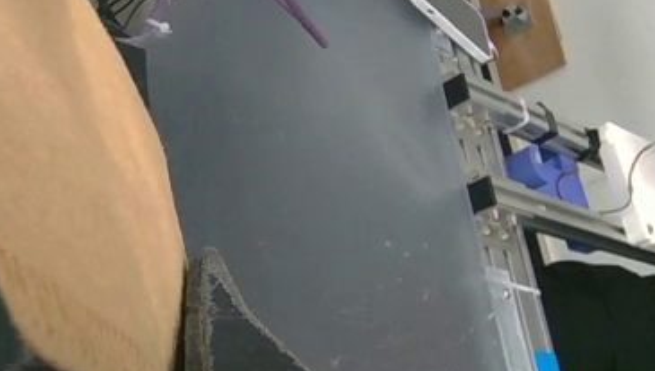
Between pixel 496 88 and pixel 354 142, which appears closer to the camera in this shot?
pixel 354 142

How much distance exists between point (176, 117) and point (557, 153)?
1.787 feet

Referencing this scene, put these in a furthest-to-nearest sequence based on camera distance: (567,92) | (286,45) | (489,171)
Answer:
1. (567,92)
2. (489,171)
3. (286,45)

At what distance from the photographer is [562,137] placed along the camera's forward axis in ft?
3.097

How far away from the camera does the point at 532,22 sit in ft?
8.720

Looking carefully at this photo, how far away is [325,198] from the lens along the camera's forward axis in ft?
2.084

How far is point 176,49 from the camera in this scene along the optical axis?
22.71 inches

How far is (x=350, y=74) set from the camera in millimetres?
730

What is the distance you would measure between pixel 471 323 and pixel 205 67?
32.5cm

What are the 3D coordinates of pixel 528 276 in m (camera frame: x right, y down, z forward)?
(0.194, 0.090, 0.807)

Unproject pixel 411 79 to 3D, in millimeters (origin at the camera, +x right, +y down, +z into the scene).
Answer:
(82, -107, 806)

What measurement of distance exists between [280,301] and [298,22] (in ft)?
0.902

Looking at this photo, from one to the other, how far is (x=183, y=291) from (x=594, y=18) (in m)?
2.578

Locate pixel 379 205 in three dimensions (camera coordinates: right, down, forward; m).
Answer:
(0.041, 0.017, 0.681)

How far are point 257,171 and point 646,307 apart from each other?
0.624 m

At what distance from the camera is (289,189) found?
1.995 ft

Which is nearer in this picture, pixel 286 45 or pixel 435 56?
pixel 286 45

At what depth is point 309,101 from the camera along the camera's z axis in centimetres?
67.1

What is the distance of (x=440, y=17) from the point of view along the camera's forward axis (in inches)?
34.53

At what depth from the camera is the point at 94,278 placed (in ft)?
0.261

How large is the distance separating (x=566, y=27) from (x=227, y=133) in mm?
2184

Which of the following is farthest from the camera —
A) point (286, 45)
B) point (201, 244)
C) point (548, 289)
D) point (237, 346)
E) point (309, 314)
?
point (548, 289)
